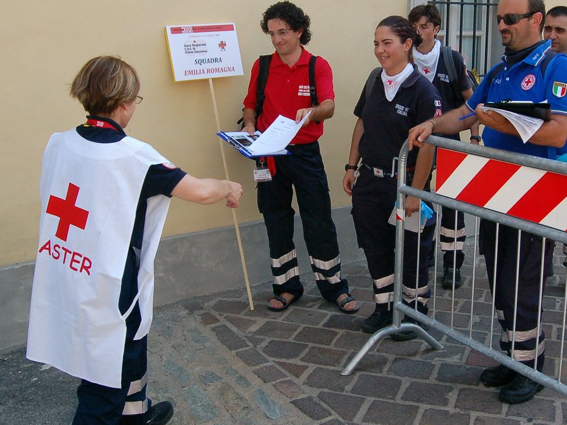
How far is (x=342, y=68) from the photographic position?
533cm

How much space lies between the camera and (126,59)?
4484mm

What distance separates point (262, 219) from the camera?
17.2ft

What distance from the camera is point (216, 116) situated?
4710 mm

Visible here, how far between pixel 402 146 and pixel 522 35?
94cm

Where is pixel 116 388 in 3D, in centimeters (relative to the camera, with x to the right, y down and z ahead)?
(-67, 72, 279)

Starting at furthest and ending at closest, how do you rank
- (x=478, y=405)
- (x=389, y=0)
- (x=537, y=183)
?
(x=389, y=0) → (x=478, y=405) → (x=537, y=183)

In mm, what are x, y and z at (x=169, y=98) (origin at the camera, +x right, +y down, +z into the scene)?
(-807, -822, 4701)

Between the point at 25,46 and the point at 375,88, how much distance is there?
219 cm

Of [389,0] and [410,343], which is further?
[389,0]

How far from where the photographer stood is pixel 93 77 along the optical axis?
2.70 m

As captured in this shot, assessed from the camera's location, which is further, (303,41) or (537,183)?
(303,41)

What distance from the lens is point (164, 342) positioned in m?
4.32

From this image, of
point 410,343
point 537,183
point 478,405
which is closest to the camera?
point 537,183

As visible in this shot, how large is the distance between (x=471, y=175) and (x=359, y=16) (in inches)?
102

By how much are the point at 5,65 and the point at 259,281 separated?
2.38m

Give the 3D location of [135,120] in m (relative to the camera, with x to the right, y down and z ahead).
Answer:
(-1.01, -0.64, 4.60)

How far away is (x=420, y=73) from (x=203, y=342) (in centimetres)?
221

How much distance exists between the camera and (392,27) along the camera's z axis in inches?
148

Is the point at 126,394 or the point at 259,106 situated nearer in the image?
the point at 126,394

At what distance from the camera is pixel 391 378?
3736mm

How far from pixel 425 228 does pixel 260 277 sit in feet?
5.16

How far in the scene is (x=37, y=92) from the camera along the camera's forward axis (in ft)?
13.9
